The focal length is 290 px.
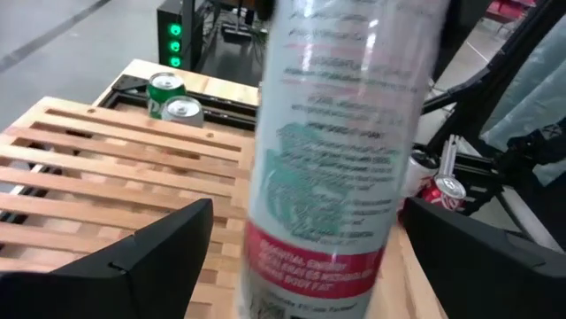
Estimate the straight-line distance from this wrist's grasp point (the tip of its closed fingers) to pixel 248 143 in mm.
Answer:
271

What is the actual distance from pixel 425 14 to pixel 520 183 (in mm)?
912

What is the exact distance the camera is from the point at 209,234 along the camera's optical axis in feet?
0.340

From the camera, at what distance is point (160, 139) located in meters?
0.336

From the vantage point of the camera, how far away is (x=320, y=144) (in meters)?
0.081

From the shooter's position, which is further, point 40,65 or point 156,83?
point 40,65

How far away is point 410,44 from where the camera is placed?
0.250 ft

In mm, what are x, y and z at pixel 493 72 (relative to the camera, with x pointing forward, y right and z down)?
(546, 403, -172)

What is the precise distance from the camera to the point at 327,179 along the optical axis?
0.082 meters

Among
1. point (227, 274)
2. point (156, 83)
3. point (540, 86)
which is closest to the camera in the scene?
point (227, 274)

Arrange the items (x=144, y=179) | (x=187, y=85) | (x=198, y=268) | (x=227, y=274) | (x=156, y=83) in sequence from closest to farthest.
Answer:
(x=198, y=268) < (x=227, y=274) < (x=144, y=179) < (x=156, y=83) < (x=187, y=85)

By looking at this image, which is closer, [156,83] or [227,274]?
[227,274]

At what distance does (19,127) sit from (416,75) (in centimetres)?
38.2

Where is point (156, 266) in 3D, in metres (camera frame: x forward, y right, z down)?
(0.069, -0.031, 0.025)

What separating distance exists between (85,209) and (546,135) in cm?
87.6

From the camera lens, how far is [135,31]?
8.270ft

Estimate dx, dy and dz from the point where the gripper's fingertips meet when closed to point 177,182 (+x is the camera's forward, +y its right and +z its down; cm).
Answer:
(19.0, -12.3, 0.2)

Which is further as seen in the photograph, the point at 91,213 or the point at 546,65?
the point at 546,65

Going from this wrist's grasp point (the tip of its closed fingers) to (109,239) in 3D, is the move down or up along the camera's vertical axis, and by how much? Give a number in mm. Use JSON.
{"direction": "down", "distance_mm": 46}

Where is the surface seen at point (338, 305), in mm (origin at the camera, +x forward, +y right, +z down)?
(92, 17, 46)

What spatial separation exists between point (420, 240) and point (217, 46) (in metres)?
2.628

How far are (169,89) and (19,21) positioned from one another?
2701 mm

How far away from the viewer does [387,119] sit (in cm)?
8.1

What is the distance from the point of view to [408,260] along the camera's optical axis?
514mm

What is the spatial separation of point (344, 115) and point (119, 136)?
32.0 centimetres

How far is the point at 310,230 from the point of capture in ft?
0.279

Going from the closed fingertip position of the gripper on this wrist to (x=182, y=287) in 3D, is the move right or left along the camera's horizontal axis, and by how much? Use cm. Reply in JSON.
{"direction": "left", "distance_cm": 4.0}
